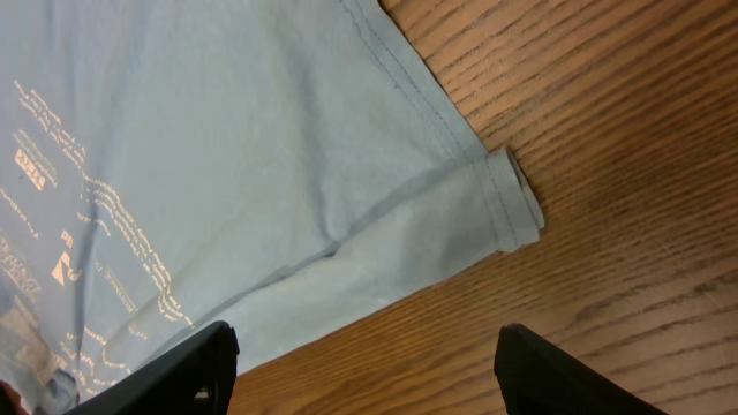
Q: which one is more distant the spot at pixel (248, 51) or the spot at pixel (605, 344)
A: spot at pixel (248, 51)
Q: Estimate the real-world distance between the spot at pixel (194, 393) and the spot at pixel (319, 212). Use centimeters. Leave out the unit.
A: 14.4
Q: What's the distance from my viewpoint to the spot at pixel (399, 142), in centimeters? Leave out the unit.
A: 18.4
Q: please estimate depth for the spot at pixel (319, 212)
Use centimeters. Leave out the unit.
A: 21.4
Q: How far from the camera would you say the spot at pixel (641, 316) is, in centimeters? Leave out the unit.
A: 15.9
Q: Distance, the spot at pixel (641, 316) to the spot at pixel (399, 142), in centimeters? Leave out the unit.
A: 13.1
